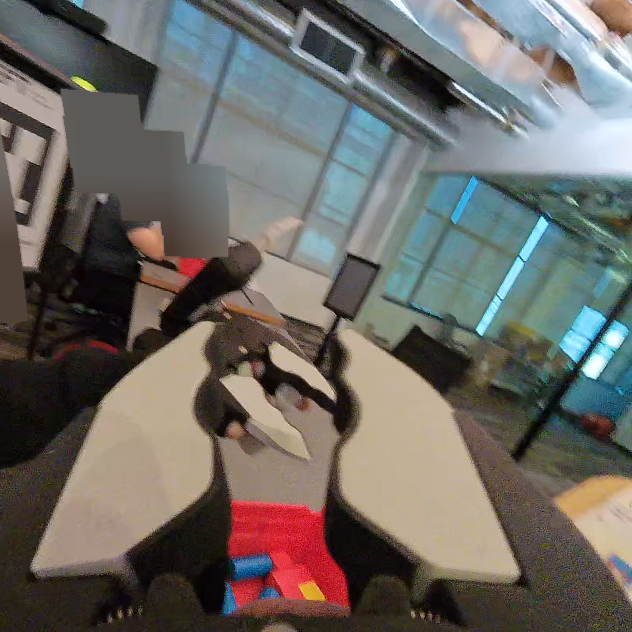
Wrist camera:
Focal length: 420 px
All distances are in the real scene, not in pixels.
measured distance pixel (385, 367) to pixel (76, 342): 2.70 m
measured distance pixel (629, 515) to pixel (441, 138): 5.11 m
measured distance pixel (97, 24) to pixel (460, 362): 3.50 m
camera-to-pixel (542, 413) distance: 1.98 m
